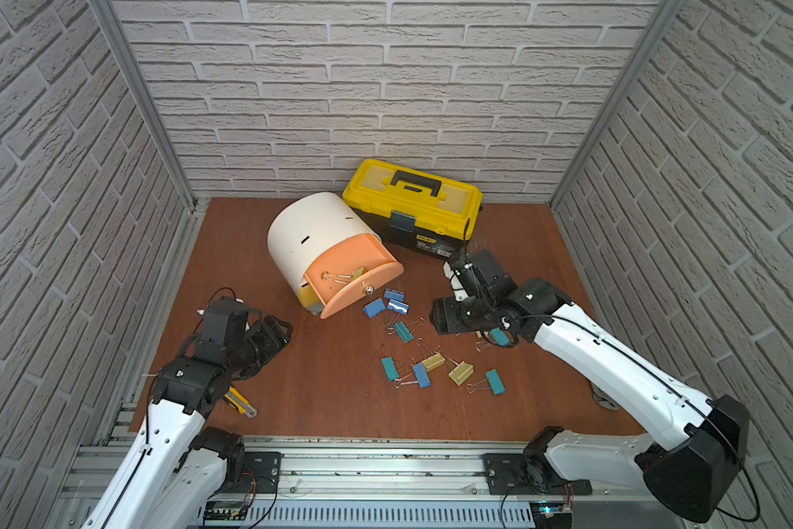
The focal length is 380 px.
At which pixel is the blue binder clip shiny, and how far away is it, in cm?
(399, 307), 98.0 cm
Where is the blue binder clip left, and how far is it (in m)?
(377, 306), 0.982 m
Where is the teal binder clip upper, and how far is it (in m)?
(403, 331), 0.942 m
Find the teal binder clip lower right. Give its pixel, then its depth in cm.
(491, 381), 87.0 cm
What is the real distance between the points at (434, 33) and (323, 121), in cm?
35.0
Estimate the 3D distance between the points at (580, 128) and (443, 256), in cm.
51.8
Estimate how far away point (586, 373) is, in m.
0.489
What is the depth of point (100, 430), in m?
0.848
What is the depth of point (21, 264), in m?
0.629
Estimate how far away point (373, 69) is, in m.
0.937
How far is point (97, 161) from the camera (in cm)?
81.5
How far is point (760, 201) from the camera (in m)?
0.629
